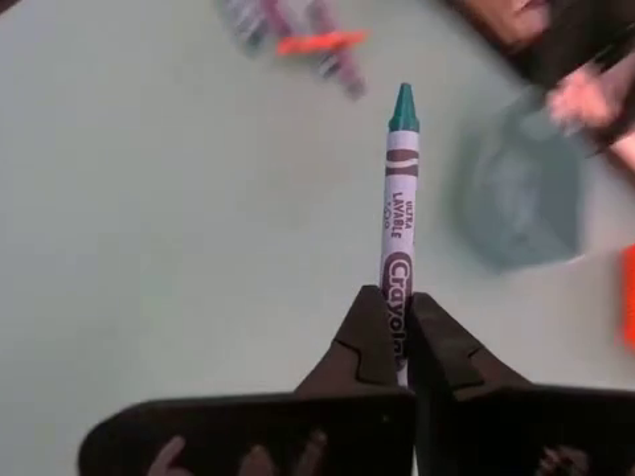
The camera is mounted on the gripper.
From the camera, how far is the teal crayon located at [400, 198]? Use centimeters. 10.2
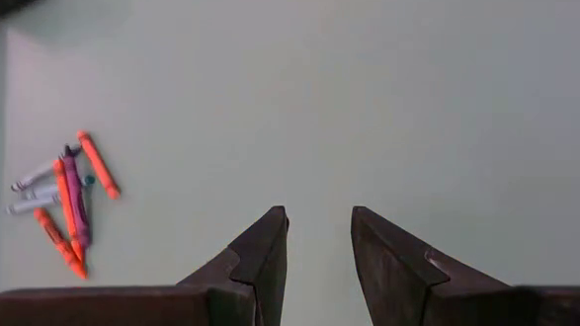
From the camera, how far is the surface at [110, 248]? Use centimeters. 26.7
